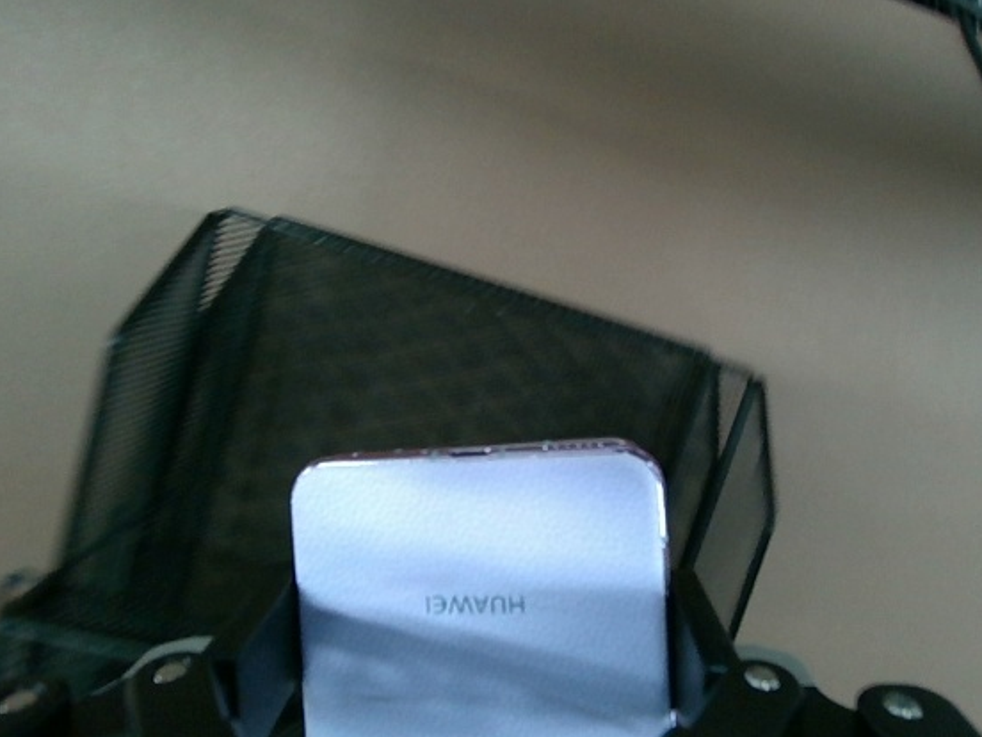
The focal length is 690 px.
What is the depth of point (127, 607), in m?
0.228
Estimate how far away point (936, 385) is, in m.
0.391
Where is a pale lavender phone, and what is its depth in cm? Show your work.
Pixel: (484, 586)
Opposite edges: (302, 616), (664, 600)
Span in the image = sqrt((664 - 302)**2 + (616 - 600)**2) = 362 px
Physical span ~ 7.4 cm
Distance = focal length * physical span / span in the image = 690 * 7.4 / 362 = 14.1 cm
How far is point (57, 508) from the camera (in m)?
0.353
